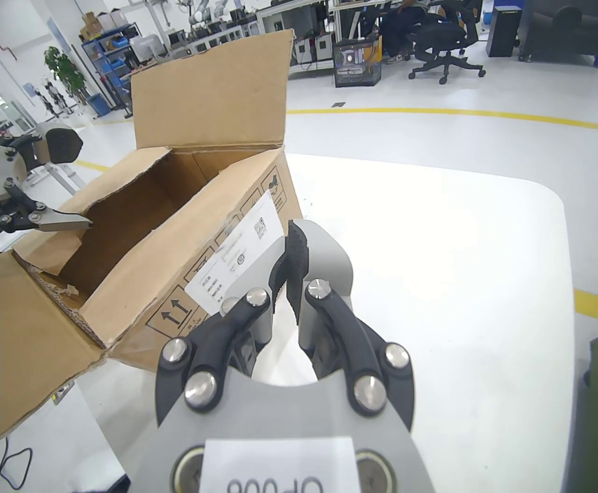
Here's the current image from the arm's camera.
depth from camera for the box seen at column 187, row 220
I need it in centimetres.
The box seen at column 187, row 220 sits about 21.3 cm away.

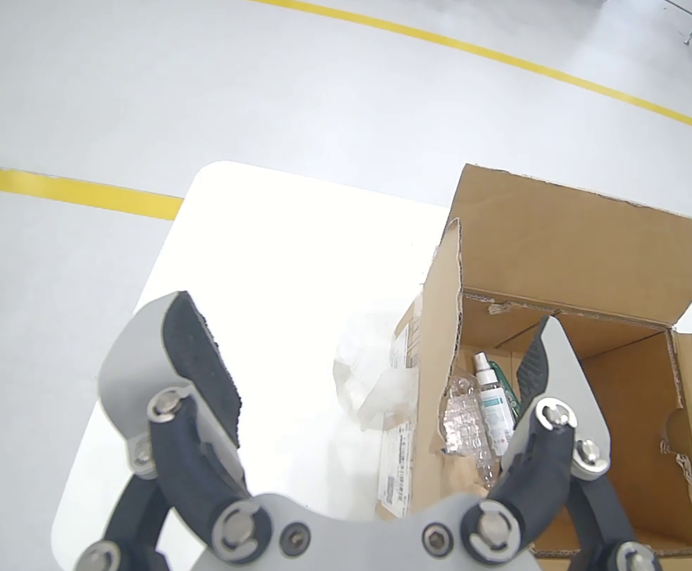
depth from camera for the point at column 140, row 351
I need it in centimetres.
The point at column 140, row 351 sits about 8.8 cm away.

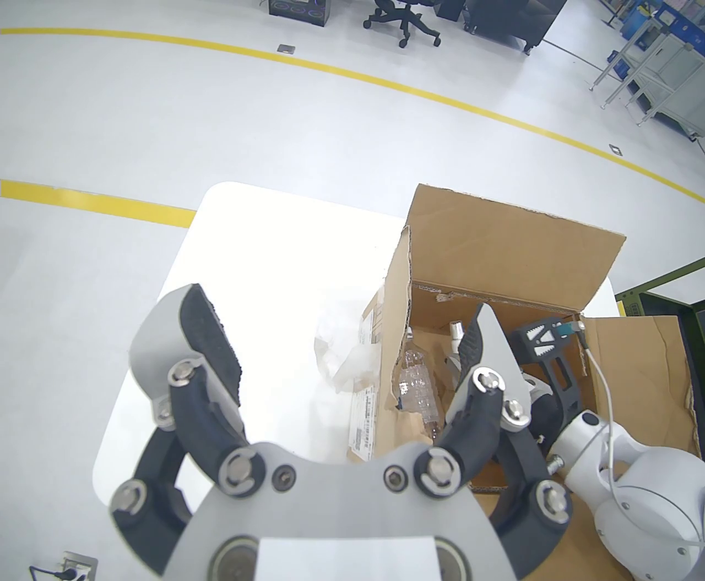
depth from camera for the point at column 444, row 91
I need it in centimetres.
The point at column 444, row 91 sits about 192.1 cm away.

